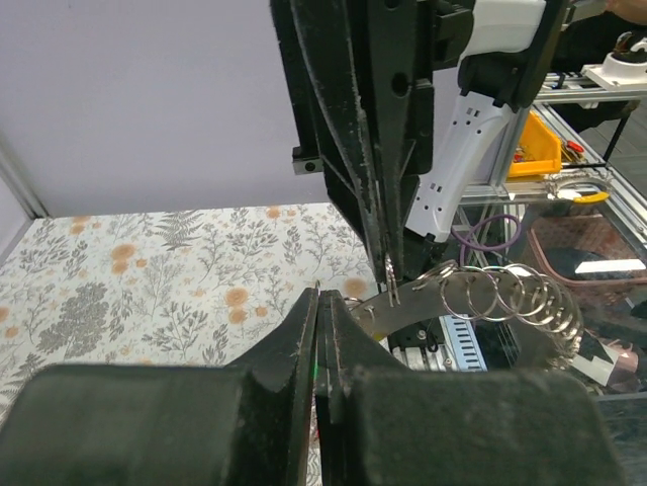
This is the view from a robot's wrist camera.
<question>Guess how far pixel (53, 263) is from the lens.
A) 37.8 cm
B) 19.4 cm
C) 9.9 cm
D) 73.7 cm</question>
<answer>D</answer>
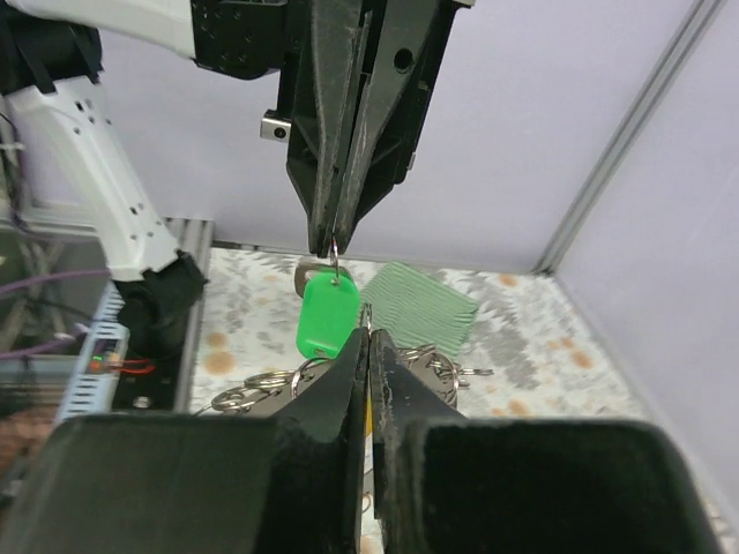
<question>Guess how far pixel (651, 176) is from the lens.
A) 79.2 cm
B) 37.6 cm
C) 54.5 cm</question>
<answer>A</answer>
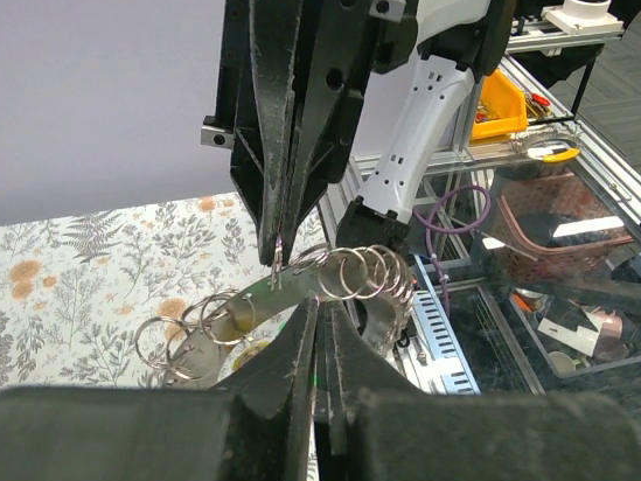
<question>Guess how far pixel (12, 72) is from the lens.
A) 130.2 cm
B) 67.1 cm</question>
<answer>B</answer>
